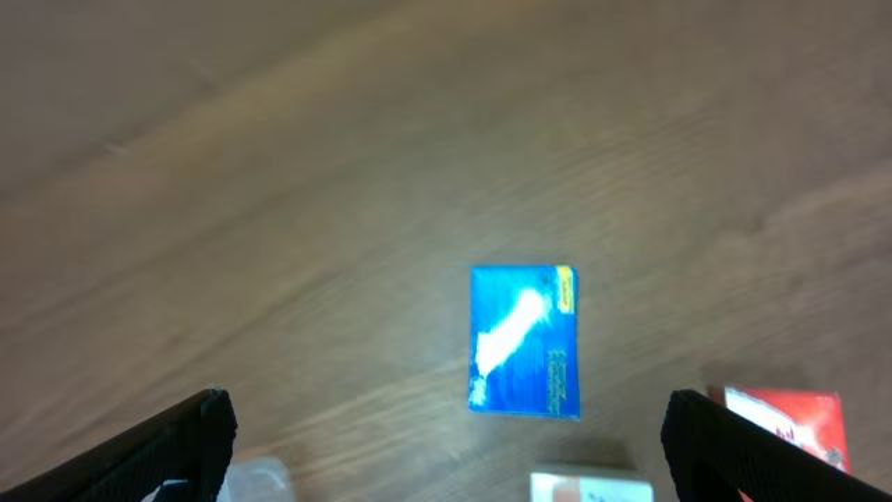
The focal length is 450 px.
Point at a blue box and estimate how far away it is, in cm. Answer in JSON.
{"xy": [524, 294], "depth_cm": 35.9}
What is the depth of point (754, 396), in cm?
31.1
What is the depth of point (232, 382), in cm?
41.1
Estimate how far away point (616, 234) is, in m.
0.387
